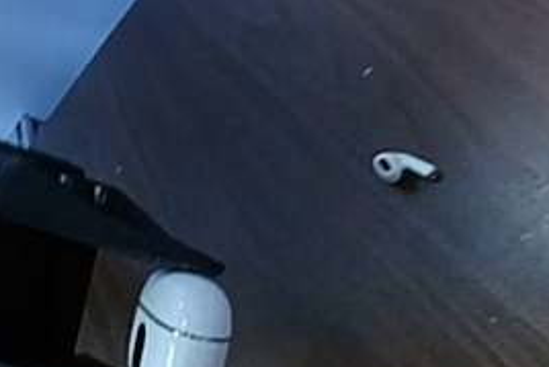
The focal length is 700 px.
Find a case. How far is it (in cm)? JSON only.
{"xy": [181, 343], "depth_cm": 20.0}
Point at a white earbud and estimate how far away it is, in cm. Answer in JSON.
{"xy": [404, 165], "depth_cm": 33.2}
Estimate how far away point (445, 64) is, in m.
0.349
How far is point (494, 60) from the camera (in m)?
0.325
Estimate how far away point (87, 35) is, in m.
0.758
